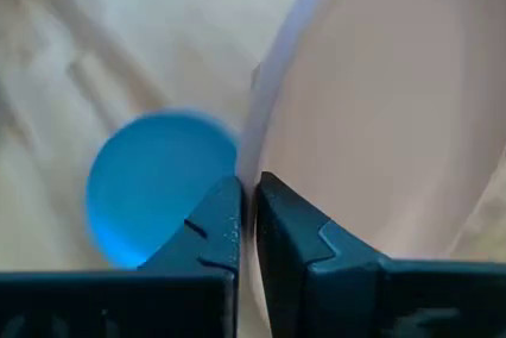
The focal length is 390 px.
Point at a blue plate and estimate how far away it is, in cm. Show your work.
Position in the image: (162, 161)
Edge pixels: (92, 236), (209, 117)
Size in pixels = sqrt((209 - 92)^2 + (236 - 117)^2) = 167 px
Actual size: about 19.5 cm
Depth = focal length * actual size / size in pixels = 390 * 19.5 / 167 = 45.5 cm
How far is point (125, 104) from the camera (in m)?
0.527
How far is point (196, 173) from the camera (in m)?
0.479
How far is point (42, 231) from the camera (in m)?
0.470
